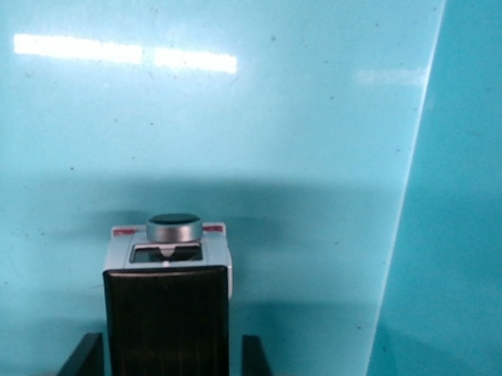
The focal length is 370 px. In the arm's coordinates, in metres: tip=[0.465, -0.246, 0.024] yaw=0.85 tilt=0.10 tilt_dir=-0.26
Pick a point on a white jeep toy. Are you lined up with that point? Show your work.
White jeep toy: pixel (168, 348)
Going straight down, the gripper lands at: (174, 354)
Gap right in the picture ≈ -0.002 m
Gap up in the picture ≈ 0.019 m
Picture right, in the arm's axes = (cos(yaw), sin(yaw)) = (cos(0.85), sin(0.85)) = (0.660, 0.751)
Picture up, in the arm's axes = (-sin(yaw), cos(yaw)) = (-0.751, 0.660)
Move = gap right * picture right + gap up * picture up = -0.002 * (0.660, 0.751) + 0.019 * (-0.751, 0.660) = (-0.016, 0.011) m
Goal = tip + move = (0.465, -0.246) + (-0.016, 0.011) = (0.449, -0.235) m
Length of the move = sqrt((-0.016)^2 + 0.011^2) = 0.019 m
Lined up (within 0.02 m)? 0.019 < 0.02, so yes
